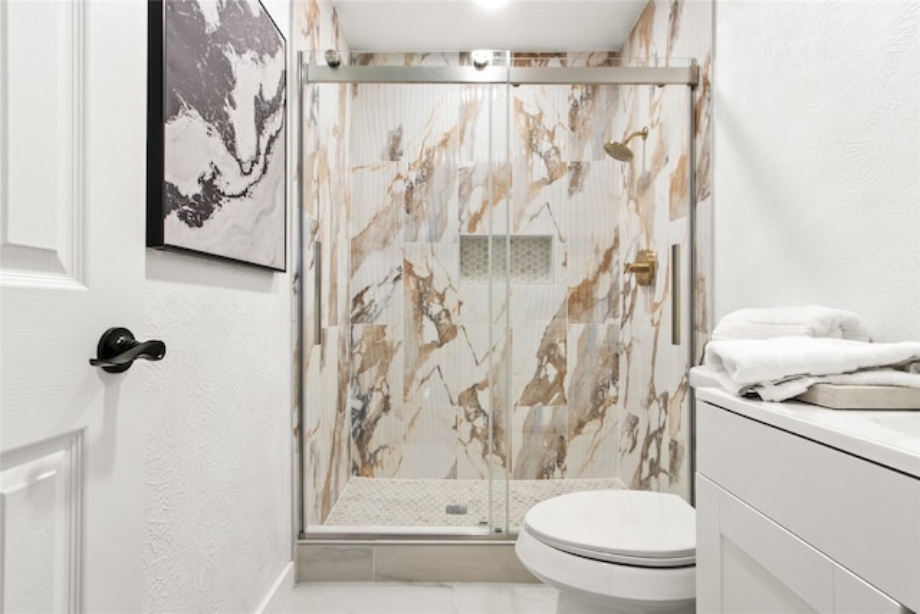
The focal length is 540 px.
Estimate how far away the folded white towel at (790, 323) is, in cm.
105.1
